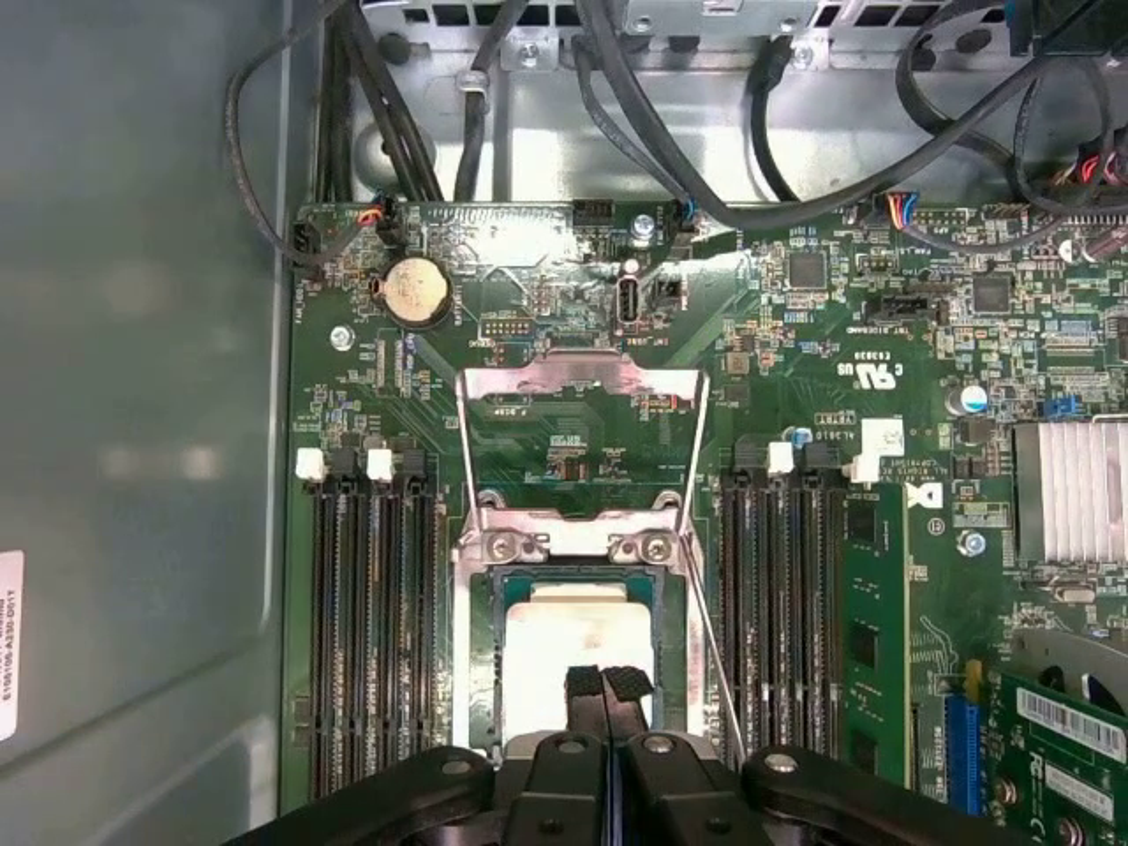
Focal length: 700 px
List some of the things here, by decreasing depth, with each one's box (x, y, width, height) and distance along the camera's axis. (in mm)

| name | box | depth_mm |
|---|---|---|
| black cable | [330, 28, 24, 175] | 238 |
| black cable | [312, 21, 26, 182] | 236 |
| black cable | [573, 37, 116, 164] | 234 |
| black cable | [344, 26, 83, 175] | 233 |
| black cable | [347, 4, 97, 197] | 232 |
| black cable | [455, 0, 74, 201] | 232 |
| black cable | [747, 37, 51, 164] | 231 |
| black cable | [901, 219, 165, 37] | 218 |
| black RAM slot | [370, 492, 32, 278] | 213 |
| black RAM slot | [310, 488, 27, 310] | 213 |
| black RAM slot | [402, 478, 33, 276] | 213 |
| black RAM slot | [340, 481, 32, 303] | 213 |
| black cable | [1013, 58, 115, 159] | 212 |
| black cable | [895, 0, 125, 197] | 211 |
| green expansion card | [282, 201, 846, 613] | 209 |
| silver heat sink | [1015, 419, 113, 145] | 205 |
| blue connector slot | [945, 694, 37, 122] | 203 |
| black cable | [224, 0, 137, 266] | 201 |
| black cable | [578, 0, 476, 231] | 169 |

